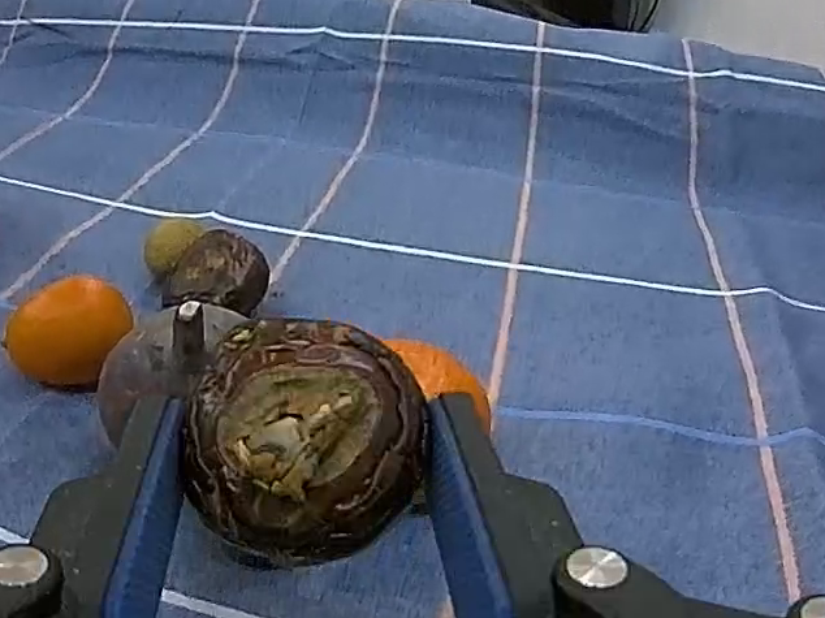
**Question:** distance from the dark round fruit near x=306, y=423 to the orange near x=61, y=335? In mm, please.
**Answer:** 146 mm

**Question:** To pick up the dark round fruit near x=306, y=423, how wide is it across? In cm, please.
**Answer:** 3.4 cm

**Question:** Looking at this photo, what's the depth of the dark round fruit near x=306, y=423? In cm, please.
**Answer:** 10.5 cm

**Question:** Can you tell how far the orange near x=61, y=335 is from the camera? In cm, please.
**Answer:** 23.2 cm

